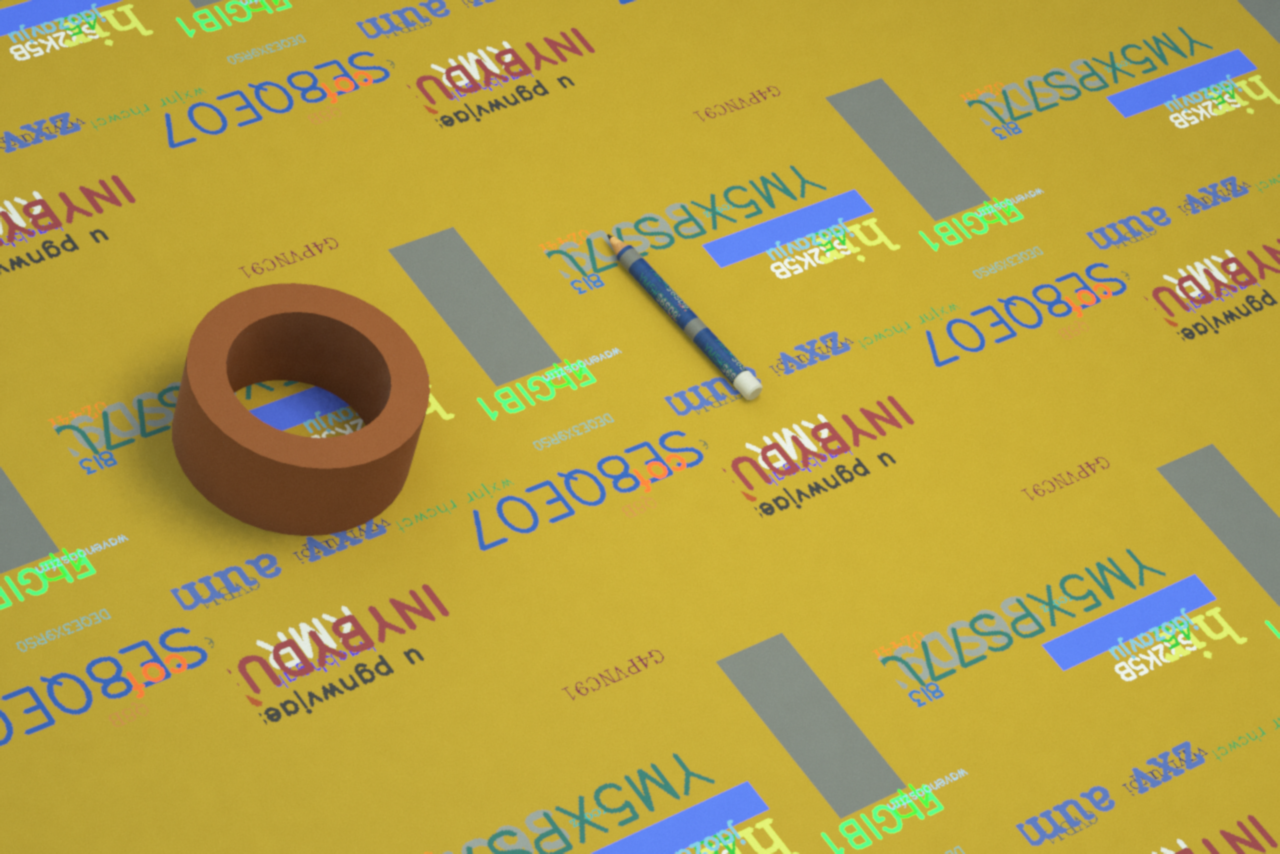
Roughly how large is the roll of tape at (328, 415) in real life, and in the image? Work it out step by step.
Real size ≈ 10.9 cm
Endpoints: (181, 383), (418, 436)
Size in the image = √((418 − 181)² + (436 − 383)²) = 243 px
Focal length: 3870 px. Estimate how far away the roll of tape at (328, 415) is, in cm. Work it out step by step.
Distance = focal length × real size ÷ size in the image = 3870 × 10.9 ÷ 243 = 173.6 cm
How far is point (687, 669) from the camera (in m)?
1.758
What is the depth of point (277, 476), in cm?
172.7
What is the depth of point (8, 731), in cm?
164.9
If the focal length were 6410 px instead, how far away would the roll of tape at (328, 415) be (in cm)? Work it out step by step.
Distance = focal length × real size ÷ size in the image = 6410 × 10.9 ÷ 243 = 287.5 cm
